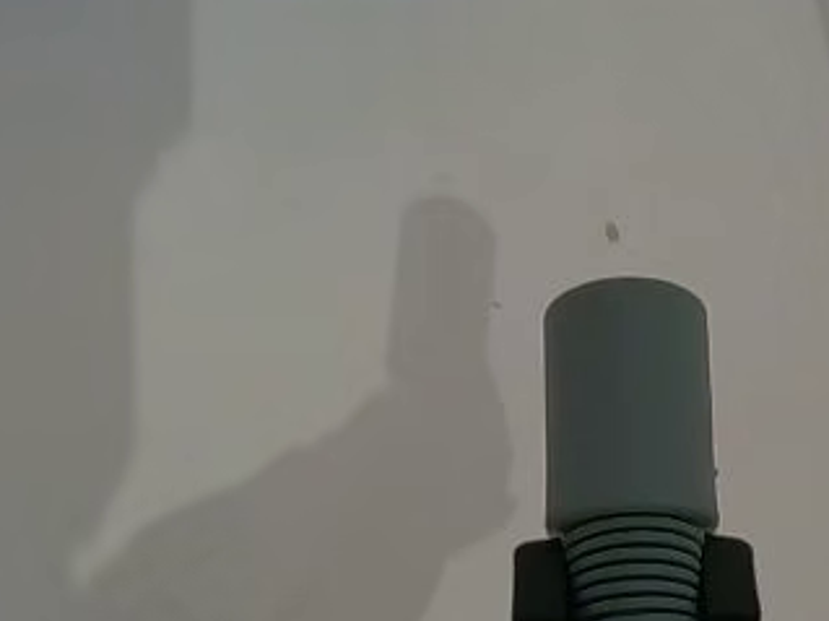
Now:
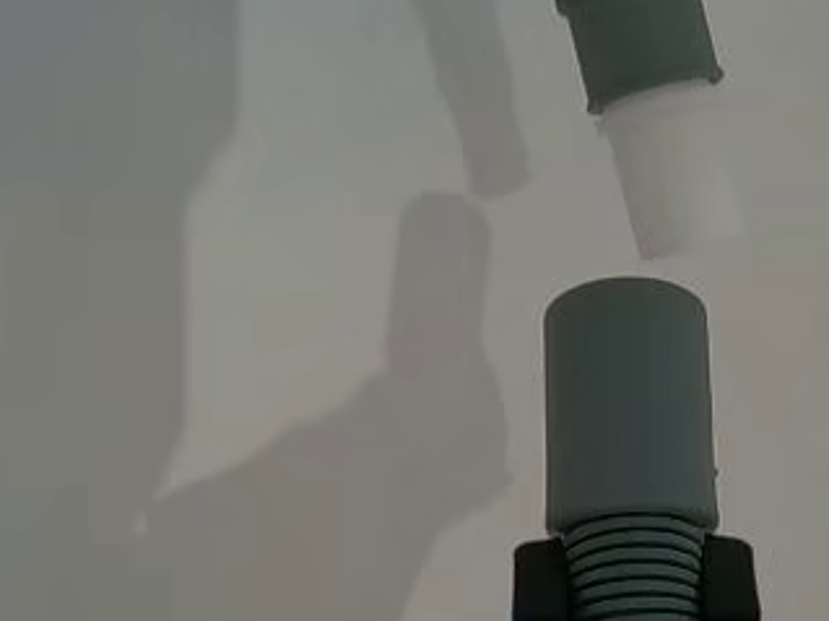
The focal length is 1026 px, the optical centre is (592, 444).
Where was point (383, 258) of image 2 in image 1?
[229, 64]
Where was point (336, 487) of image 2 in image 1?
[227, 332]
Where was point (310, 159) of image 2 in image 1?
out of view
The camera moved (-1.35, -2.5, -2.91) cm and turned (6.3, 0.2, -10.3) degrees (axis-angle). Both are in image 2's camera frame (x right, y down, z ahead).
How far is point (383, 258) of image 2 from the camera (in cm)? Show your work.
In image 1: (229, 64)
Lens distortion: small
Corrected for the turn = (229, 64) rotated by (-6.3, -0.2, 10.3) degrees = (300, 131)
Parallax in y = 131 − 258 = -127 px
Pixels from centre = 131 − 444 = -313 px
Depth = (focal length × move down − pixels from centre × move ahead) / parallax = (1026 × (-2.5) − (-313) × (-2.91)) / (-127) = (-2565 − 910.83) / (-127) = -3475.83 / (-127) = 27.4 cm
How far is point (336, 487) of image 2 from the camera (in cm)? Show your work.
In image 1: (227, 332)
Lens distortion: small
Corrected for the turn = (227, 332) rotated by (-6.3, -0.2, 10.3) degrees = (242, 381)
Parallax in y = 381 − 487 = -106 px
Pixels from centre = 381 − 444 = -63 px
Depth = (focal length × move down − pixels from centre × move ahead) / parallax = (1026 × (-2.5) − (-63) × (-2.91)) / (-106) = (-2565 − 183.33) / (-106) = -2748.33 / (-106) = 25.9 cm
